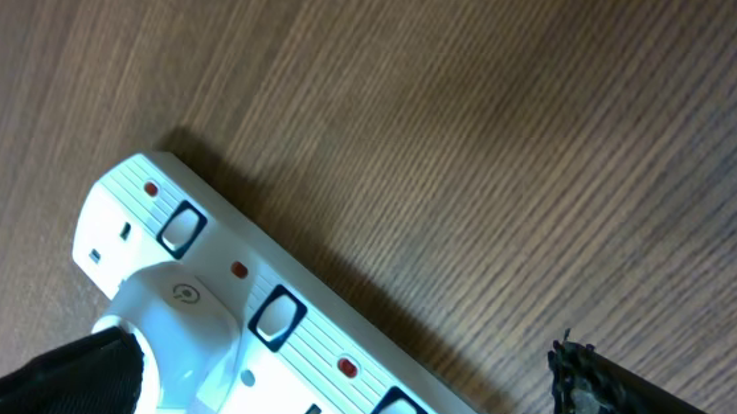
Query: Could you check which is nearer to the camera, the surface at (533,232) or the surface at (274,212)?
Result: surface at (533,232)
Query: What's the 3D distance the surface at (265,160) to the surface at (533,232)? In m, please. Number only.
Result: 0.107
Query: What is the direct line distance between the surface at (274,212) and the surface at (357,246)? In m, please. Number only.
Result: 0.040
